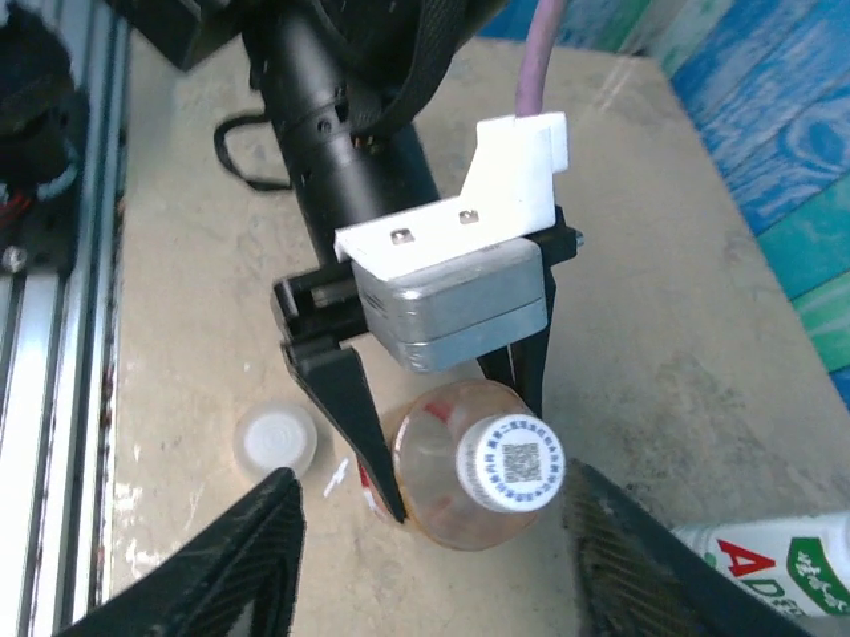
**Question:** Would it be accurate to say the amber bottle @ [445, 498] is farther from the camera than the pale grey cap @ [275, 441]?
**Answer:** No

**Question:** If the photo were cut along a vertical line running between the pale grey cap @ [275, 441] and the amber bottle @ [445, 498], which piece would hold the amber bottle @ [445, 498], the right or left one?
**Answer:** Right

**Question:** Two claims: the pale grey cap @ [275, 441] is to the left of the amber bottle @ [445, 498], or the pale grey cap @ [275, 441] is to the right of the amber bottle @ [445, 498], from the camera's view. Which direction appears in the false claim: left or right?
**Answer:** Right

